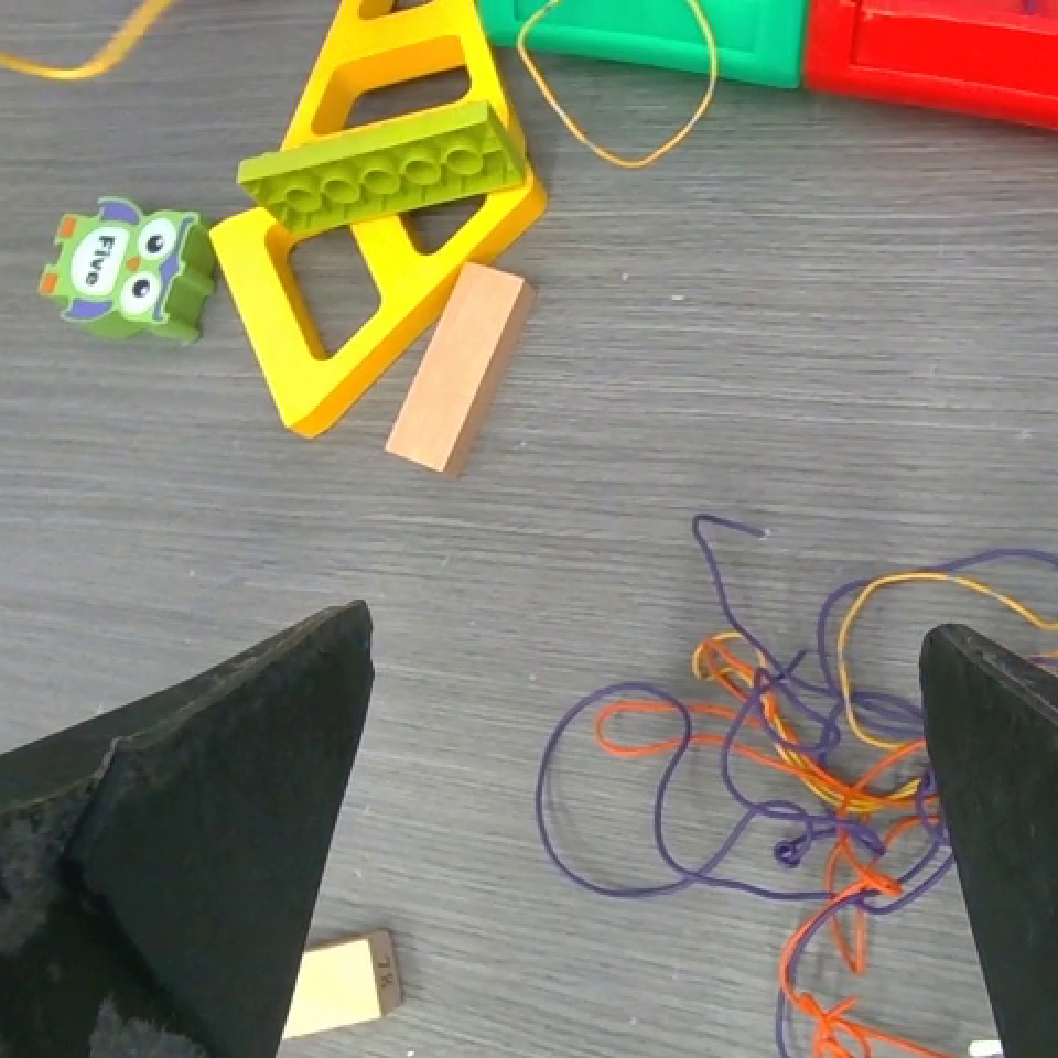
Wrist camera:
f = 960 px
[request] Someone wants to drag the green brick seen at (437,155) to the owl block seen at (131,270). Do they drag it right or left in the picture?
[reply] Left
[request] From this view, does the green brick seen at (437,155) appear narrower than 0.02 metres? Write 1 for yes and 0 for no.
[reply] 0
